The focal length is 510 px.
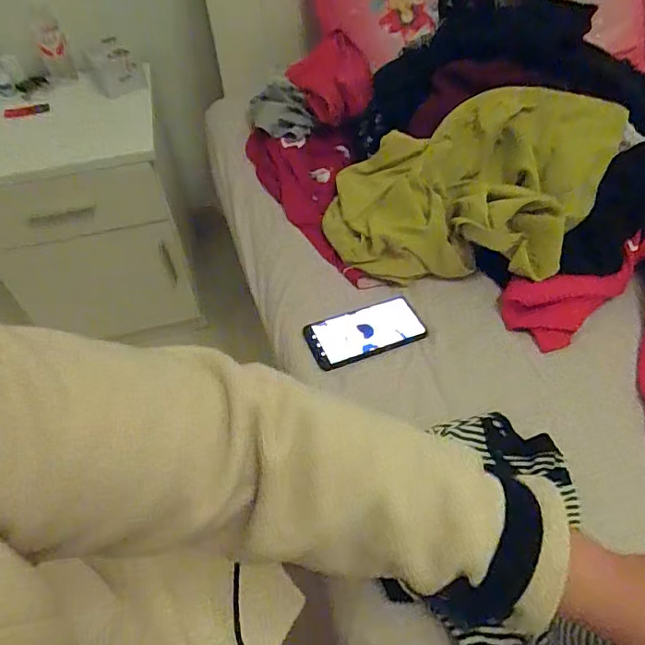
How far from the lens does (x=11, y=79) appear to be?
1022 millimetres

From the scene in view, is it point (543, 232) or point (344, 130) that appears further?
point (344, 130)

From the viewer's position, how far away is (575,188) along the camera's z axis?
2.422 ft

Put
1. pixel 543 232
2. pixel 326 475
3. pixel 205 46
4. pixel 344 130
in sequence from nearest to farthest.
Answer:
pixel 326 475 < pixel 543 232 < pixel 344 130 < pixel 205 46

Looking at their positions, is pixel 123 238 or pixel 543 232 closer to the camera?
pixel 543 232

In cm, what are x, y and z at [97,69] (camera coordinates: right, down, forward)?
(-46.3, -52.1, 102.3)

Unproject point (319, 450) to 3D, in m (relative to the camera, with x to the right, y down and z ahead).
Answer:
(-0.001, 0.065, 0.270)

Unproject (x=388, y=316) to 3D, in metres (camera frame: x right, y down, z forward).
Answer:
(0.093, -0.009, 0.731)

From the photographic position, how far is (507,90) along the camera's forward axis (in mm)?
769

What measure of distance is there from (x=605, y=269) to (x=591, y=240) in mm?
45

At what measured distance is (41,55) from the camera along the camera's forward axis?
0.983 m

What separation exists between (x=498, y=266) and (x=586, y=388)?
19.6 cm

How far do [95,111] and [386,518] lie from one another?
110.7 centimetres

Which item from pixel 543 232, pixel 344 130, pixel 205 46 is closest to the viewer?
pixel 543 232

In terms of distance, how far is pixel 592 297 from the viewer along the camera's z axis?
700 millimetres

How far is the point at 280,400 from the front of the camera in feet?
0.889

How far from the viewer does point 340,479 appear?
0.270m

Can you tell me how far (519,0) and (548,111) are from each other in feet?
0.946

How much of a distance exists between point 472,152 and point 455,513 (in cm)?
62.5

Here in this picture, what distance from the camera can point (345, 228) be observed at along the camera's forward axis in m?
0.789

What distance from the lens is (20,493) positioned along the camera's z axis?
0.195 meters

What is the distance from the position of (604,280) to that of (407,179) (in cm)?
31.1
